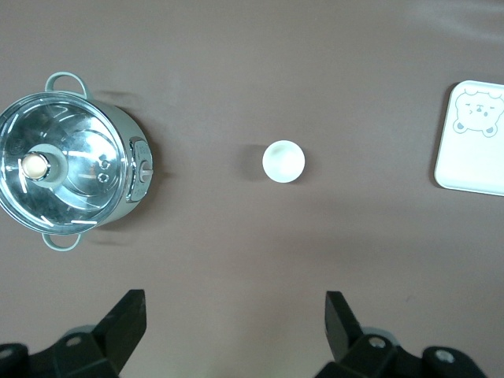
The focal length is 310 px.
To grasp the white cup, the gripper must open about 7.7 cm.
